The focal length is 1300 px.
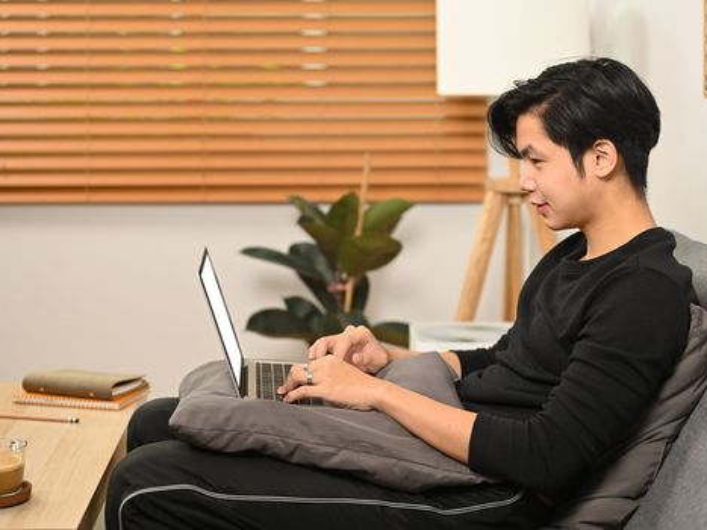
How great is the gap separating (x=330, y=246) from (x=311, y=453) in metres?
2.05

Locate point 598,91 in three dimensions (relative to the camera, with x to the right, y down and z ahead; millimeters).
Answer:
(378, -267, 2009)

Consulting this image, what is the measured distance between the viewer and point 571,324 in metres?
1.96

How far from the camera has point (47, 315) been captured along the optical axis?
4.28 metres

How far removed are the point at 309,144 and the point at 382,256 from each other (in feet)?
1.66

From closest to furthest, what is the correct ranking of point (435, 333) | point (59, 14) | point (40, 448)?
point (40, 448) < point (435, 333) < point (59, 14)

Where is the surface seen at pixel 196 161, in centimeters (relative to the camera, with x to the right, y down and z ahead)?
(-51, -34, 422)

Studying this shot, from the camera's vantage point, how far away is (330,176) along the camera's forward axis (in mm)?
4222

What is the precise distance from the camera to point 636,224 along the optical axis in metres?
2.05

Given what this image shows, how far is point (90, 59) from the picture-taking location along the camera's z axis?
4172mm

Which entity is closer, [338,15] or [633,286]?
[633,286]

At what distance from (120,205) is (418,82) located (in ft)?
3.44

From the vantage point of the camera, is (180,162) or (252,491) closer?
(252,491)

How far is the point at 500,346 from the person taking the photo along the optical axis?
96.5 inches

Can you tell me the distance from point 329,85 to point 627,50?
1080 millimetres

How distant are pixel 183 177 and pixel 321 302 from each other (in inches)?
24.2

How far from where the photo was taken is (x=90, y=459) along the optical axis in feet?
7.38

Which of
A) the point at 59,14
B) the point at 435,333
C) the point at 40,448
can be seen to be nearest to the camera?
the point at 40,448

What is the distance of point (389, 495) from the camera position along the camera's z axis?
188 cm

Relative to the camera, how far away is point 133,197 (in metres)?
4.23

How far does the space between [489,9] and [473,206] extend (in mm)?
992

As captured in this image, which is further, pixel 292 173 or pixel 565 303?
pixel 292 173

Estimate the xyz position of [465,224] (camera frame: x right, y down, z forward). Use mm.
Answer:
(368, -132, 4287)
